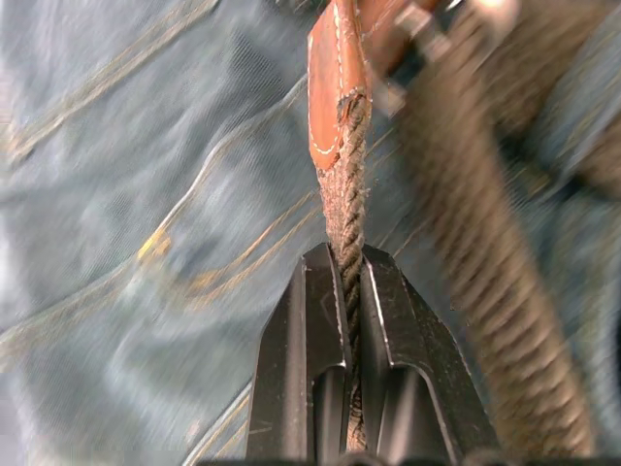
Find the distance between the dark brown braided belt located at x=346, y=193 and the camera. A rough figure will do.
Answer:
The dark brown braided belt located at x=346, y=193 sits about 3 inches away.
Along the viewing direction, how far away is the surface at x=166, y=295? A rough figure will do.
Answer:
It's about 7 inches away.
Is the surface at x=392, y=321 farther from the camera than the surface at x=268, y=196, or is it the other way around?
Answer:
Probably the surface at x=268, y=196.
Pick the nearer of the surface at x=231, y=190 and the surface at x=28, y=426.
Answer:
It's the surface at x=231, y=190.
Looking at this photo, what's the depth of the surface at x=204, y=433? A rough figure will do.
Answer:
Approximately 6 inches.
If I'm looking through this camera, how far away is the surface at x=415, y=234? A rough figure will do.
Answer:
Its depth is about 5 inches.
